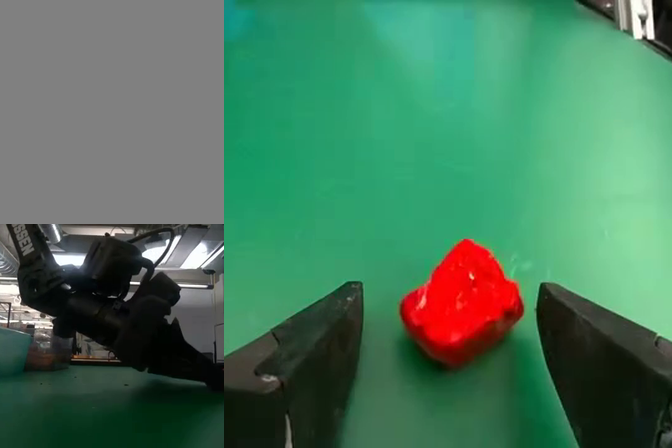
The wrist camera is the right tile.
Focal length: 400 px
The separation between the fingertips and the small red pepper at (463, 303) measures 1 cm.
